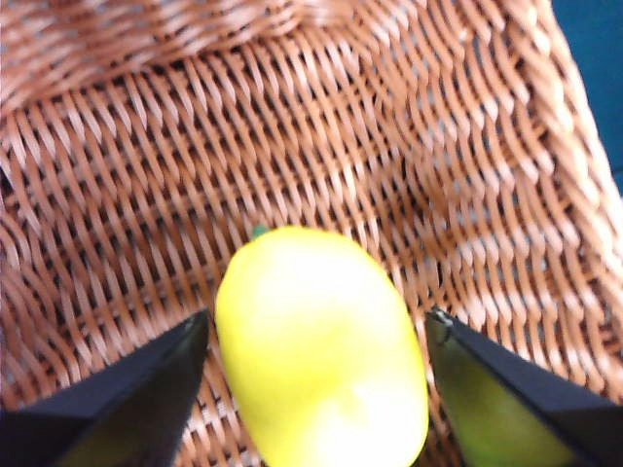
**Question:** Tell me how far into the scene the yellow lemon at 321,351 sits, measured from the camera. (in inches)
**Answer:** About 4.4 inches

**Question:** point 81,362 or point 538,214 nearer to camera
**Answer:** Point 538,214

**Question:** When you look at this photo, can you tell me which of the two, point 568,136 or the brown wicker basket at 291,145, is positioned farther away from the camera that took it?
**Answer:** The brown wicker basket at 291,145

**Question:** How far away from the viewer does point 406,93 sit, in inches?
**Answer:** About 6.5 inches

